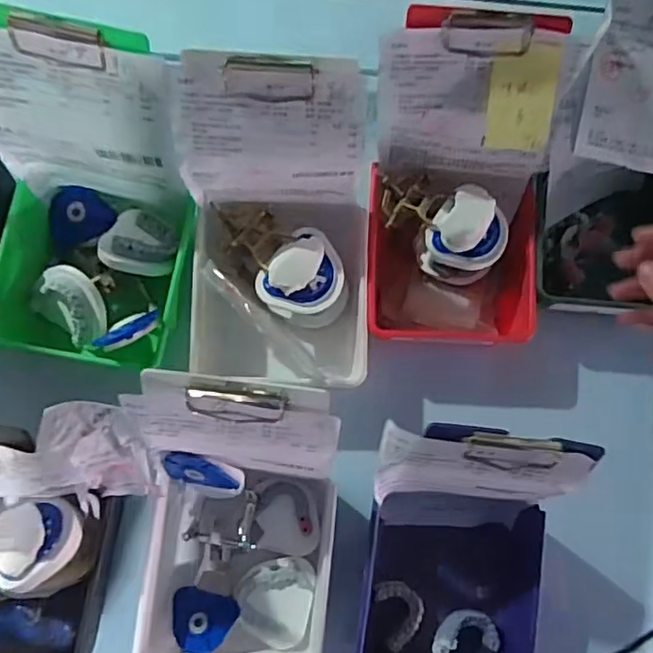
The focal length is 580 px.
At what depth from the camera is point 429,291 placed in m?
0.58

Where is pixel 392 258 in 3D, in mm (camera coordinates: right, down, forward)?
(69, -64, 596)

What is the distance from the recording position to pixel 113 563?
0.52m

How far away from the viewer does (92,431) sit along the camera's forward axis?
430 millimetres

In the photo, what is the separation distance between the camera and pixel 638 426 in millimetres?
538

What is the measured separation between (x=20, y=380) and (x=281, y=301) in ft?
0.91

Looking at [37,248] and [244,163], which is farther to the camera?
[37,248]

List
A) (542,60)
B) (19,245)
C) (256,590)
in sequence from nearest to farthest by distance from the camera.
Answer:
(542,60) → (256,590) → (19,245)

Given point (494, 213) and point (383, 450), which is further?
point (494, 213)

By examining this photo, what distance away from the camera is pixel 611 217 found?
1.920ft

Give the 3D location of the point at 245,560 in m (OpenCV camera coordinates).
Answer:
(-0.074, 0.218, 0.513)

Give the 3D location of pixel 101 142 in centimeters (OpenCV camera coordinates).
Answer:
(-17.4, -13.9, 49.3)

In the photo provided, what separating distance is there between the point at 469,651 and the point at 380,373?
27.6 centimetres

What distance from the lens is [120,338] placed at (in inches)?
19.57

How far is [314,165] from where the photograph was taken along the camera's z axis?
1.575 feet

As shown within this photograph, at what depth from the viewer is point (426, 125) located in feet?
1.63

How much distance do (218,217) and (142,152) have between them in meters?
0.08

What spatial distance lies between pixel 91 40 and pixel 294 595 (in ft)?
1.53

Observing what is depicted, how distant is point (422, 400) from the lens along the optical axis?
0.56m

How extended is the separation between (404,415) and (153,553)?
26.1 centimetres

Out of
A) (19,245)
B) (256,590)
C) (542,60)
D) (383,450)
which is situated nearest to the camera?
(383,450)

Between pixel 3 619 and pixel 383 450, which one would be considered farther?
pixel 3 619

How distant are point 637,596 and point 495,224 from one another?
1.258ft
